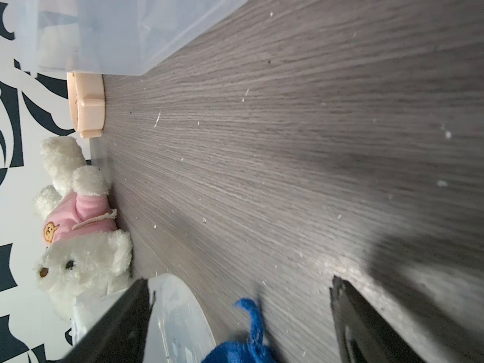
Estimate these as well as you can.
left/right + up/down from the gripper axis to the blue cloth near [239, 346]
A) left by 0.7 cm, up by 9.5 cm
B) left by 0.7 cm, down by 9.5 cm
B
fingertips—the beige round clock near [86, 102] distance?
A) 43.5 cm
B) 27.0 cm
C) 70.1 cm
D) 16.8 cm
A
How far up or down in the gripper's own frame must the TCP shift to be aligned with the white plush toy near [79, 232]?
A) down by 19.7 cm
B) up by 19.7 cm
A
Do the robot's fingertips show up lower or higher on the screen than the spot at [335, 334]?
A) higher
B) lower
A
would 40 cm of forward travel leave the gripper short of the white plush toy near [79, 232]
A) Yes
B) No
B
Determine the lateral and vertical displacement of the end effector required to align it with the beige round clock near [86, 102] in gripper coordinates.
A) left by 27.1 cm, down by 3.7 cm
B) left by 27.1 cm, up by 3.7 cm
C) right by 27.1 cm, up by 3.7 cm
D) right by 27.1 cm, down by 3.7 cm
A
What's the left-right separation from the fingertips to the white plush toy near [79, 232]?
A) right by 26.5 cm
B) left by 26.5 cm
B
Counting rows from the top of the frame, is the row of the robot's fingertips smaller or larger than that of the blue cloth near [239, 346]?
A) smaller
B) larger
A
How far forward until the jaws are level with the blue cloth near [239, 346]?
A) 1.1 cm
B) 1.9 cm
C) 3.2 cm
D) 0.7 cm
C
